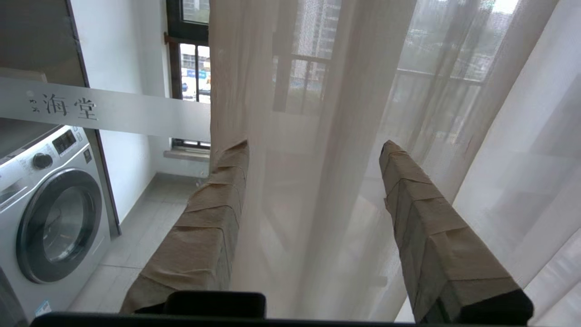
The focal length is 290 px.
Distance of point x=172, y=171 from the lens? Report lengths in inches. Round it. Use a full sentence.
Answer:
Point x=172, y=171 is at a depth of 85 in.
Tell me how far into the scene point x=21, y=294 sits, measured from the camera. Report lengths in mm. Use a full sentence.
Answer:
Looking through the camera, point x=21, y=294 is about 1049 mm away.
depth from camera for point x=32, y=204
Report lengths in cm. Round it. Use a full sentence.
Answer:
In camera coordinates, point x=32, y=204 has a depth of 103 cm.
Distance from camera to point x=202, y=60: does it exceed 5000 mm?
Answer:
No.
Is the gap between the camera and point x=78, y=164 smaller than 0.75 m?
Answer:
No.
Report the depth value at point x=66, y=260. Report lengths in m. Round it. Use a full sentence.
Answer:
The camera is separated from point x=66, y=260 by 1.25 m.
